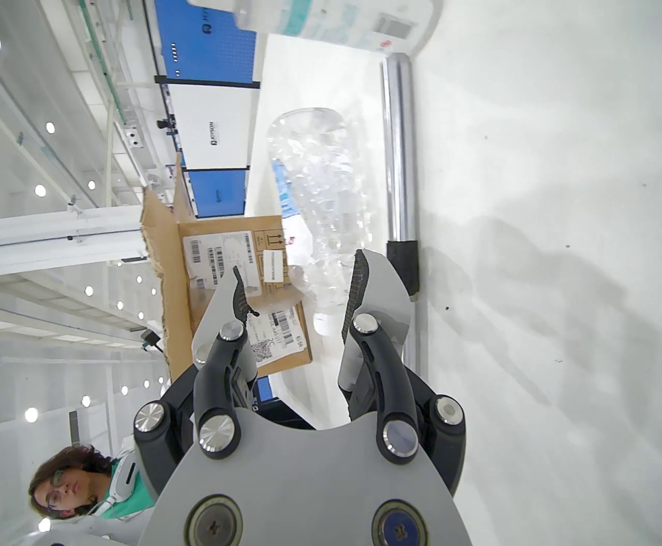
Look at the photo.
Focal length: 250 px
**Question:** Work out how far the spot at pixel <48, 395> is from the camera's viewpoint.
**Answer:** The camera is 391.1 centimetres from the spot at pixel <48, 395>.

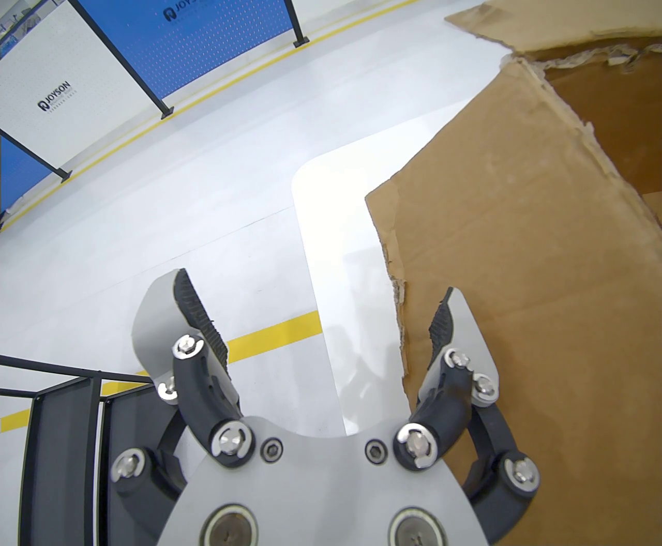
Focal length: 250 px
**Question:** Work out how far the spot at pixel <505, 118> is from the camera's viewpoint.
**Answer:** The camera is 11.3 centimetres from the spot at pixel <505, 118>.

